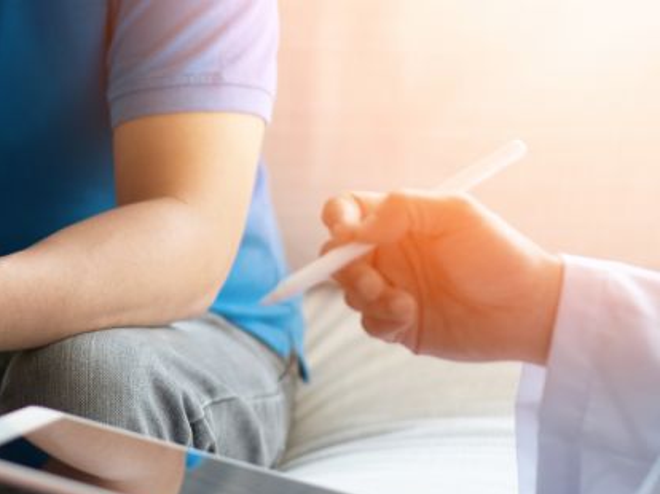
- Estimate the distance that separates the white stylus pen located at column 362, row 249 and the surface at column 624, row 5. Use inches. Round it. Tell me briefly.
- Looks like 17 inches.
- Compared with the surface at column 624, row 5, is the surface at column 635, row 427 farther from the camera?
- No.
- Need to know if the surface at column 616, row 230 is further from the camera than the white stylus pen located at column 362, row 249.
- Yes.
